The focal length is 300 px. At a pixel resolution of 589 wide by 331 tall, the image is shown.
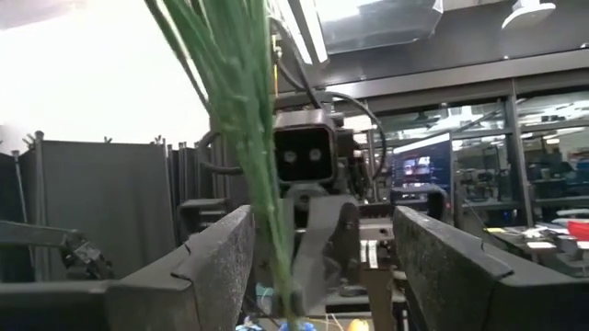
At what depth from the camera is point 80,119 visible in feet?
8.810

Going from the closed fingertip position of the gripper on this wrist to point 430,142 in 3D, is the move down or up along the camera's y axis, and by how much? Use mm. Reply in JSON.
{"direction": "up", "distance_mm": 115}

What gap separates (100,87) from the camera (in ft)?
8.955

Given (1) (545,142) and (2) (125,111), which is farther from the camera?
(1) (545,142)

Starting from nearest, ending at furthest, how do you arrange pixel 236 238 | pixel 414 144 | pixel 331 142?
pixel 236 238 → pixel 331 142 → pixel 414 144

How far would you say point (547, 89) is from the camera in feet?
10.569

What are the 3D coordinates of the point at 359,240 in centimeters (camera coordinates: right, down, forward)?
(3.7, 4.8, 18.8)

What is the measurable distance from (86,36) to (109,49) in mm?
203

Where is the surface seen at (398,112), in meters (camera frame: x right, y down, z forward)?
(1.165, -0.629, 3.552)

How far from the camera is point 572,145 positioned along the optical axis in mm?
3237

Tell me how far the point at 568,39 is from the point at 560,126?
0.910 metres

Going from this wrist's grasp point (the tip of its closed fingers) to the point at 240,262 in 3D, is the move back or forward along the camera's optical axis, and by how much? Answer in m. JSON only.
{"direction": "back", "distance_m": 0.022}

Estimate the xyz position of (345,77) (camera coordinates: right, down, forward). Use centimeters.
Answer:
(52.9, -102.7, 348.9)

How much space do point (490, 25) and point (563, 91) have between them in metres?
1.100

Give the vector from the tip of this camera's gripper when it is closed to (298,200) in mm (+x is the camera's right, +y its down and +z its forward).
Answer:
(-12, 6, 99)

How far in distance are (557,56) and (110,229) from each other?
446.4 cm

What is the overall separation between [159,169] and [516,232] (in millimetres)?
2934

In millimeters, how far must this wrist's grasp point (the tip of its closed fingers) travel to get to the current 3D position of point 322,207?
80

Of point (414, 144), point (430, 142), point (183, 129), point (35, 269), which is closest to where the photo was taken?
point (430, 142)

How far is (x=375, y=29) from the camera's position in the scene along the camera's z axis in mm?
3035

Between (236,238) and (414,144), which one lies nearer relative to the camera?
(236,238)

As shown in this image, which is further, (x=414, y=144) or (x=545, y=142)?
(x=545, y=142)

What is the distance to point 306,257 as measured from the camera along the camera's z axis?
0.151 m

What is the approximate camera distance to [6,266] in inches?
77.06

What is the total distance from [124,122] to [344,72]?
2.391 m

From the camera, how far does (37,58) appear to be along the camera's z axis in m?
2.741

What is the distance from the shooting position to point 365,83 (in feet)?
11.315
